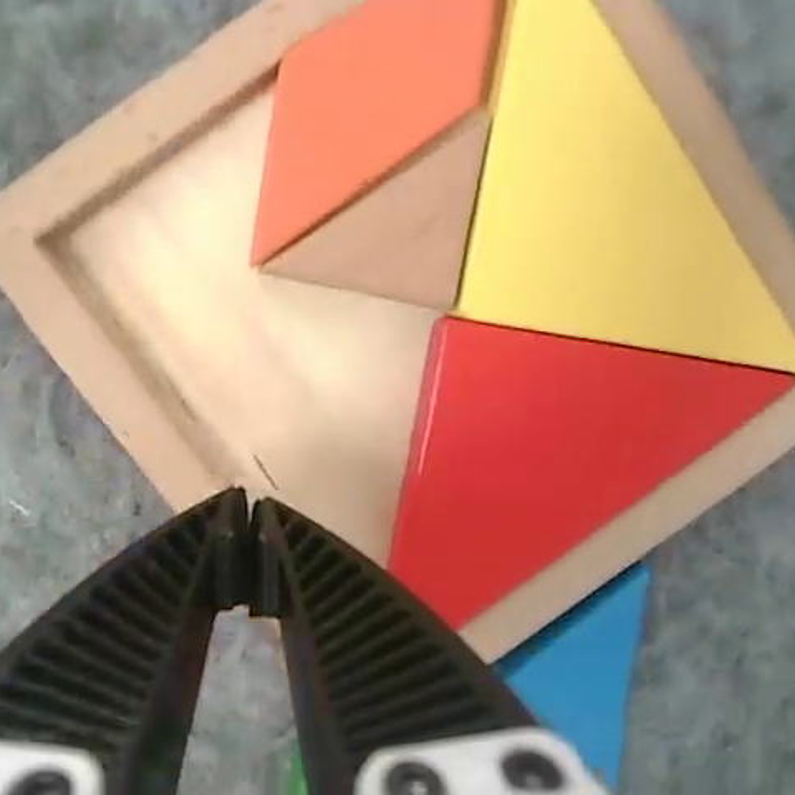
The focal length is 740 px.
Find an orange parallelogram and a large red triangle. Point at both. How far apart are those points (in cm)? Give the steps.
Orange parallelogram: at (371, 100), depth ≈ 13.2 cm
Large red triangle: at (554, 438), depth ≈ 14.0 cm
Offset in the image plane ≈ 6.9 cm
Depth offset = 14.0 - 13.2 = 0.8 cm
Distance = √(offset in the image plane² + depth offset²) = √(6.9² + 0.8²) = 6.9 cm
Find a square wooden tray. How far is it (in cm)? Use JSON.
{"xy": [115, 323], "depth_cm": 13.9}
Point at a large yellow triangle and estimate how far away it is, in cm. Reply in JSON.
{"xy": [603, 199], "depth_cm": 13.6}
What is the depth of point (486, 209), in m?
0.134
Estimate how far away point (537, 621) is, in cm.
14.4
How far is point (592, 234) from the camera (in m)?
0.136
